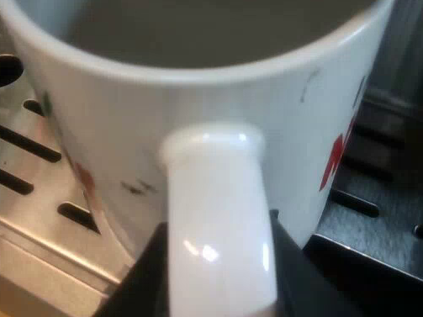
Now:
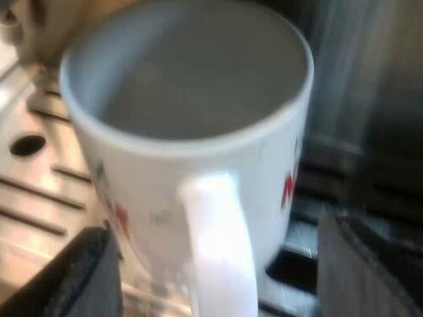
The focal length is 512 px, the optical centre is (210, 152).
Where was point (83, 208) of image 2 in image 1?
[57, 161]
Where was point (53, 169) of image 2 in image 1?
[27, 107]
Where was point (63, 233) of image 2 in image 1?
[25, 190]
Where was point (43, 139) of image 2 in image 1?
[20, 68]
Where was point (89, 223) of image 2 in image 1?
[62, 180]
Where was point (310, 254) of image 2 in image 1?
[350, 251]
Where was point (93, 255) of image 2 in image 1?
on the gripper
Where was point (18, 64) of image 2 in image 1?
out of view
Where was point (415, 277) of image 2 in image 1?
on the gripper
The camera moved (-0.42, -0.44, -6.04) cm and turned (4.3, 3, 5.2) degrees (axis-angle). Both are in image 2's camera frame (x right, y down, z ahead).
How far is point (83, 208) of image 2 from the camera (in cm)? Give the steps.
Match in image 1: (57, 161)
Lens distortion: small
Corrected for the turn = (57, 161) rotated by (-4.3, -3, -5.2) degrees = (30, 215)
Parallax in x = 30 - 83 = -53 px
Pixels from centre = 30 - 210 = -180 px
Depth = (focal length * move right - pixels from centre * move ahead) / parallax = (512 * (-0.42) - (-180) * (-6.04)) / (-53) = (-215.04 - 1087.2) / (-53) = -1302.24 / (-53) = 24.6 cm
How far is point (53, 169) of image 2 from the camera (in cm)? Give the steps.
Match in image 1: (27, 107)
Lens distortion: small
Corrected for the turn = (27, 107) rotated by (-4.3, -3, -5.2) degrees = (-5, 163)
Parallax in x = -5 - 53 = -58 px
Pixels from centre = -5 - 210 = -215 px
Depth = (focal length * move right - pixels from centre * move ahead) / parallax = (512 * (-0.42) - (-215) * (-6.04)) / (-58) = (-215.04 - 1298.6) / (-58) = -1513.64 / (-58) = 26.1 cm
